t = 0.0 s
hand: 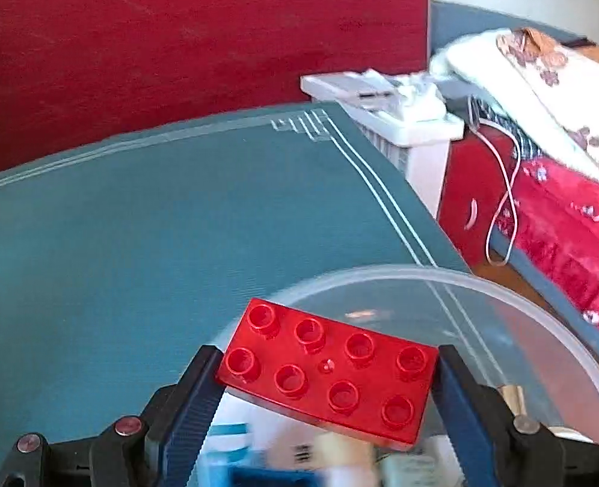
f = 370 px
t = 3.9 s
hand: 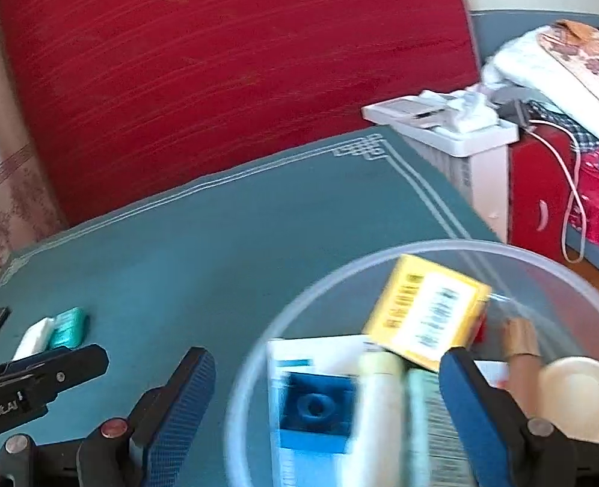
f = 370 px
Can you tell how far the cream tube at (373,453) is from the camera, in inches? 5.0 inches
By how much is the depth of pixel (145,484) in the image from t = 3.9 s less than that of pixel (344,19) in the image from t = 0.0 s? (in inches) 41.5 inches
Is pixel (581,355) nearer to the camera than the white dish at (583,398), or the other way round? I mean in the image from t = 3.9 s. The white dish at (583,398)
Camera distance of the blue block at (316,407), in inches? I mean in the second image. 5.8 inches
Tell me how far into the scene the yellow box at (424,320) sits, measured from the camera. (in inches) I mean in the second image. 6.0 inches
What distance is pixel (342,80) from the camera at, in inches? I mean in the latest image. 47.0 inches
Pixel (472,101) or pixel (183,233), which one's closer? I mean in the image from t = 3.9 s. Pixel (183,233)
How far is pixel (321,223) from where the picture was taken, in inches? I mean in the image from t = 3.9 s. 14.8 inches
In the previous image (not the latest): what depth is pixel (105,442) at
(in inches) 2.5 inches
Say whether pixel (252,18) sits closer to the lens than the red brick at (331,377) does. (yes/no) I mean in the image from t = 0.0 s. No
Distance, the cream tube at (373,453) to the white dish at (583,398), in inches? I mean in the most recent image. 4.2 inches
